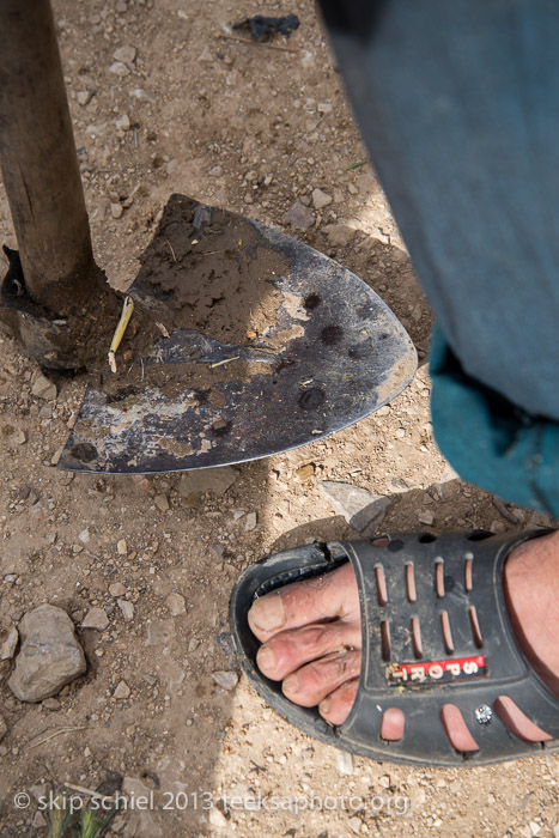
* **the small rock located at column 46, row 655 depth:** 0.404m
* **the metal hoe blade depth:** 0.446m
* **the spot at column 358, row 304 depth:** 0.453m
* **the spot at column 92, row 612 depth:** 0.421m
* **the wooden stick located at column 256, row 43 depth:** 0.555m
